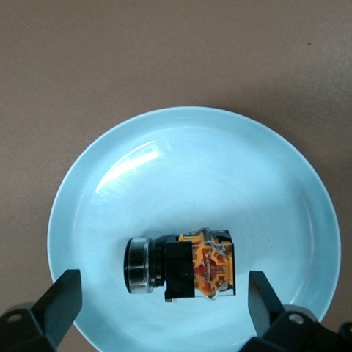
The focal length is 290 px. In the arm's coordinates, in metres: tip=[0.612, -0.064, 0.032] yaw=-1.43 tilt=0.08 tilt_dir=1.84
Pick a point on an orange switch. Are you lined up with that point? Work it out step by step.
Orange switch: at (180, 265)
Spot straight below the gripper: (165, 284)
Gap right in the image ≈ 0.009 m
Gap up in the image ≈ 0.011 m
Image right, in the arm's axes = (cos(yaw), sin(yaw)) = (cos(-1.43), sin(-1.43)) = (0.140, -0.990)
Image up, in the arm's axes = (-sin(yaw), cos(yaw)) = (0.990, 0.140)
Move = gap right × image right + gap up × image up = 0.009 × (0.140, -0.990) + 0.011 × (0.990, 0.140) = (0.012, -0.007) m
New position = tip + move = (0.612, -0.064) + (0.012, -0.007) = (0.624, -0.071) m
Length of the move = √(0.012² + (-0.007)²) = 0.014 m
Lined up (within 0.02 m)? 0.014 < 0.02, so yes
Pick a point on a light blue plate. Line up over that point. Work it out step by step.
Light blue plate: at (188, 161)
Spot straight below the gripper: (165, 284)
Gap right in the image ≈ 0.013 m
Gap up in the image ≈ 0.071 m
Image right, in the arm's axes = (cos(yaw), sin(yaw)) = (cos(-1.43), sin(-1.43)) = (0.140, -0.990)
Image up, in the arm's axes = (-sin(yaw), cos(yaw)) = (0.990, 0.140)
Move = gap right × image right + gap up × image up = 0.013 × (0.140, -0.990) + 0.071 × (0.990, 0.140) = (0.072, -0.003) m
New position = tip + move = (0.612, -0.064) + (0.072, -0.003) = (0.684, -0.067) m
Length of the move = √(0.072² + (-0.003)²) = 0.072 m
Lined up before the move (within 0.02 m)? 0.072 ≥ 0.02, so no
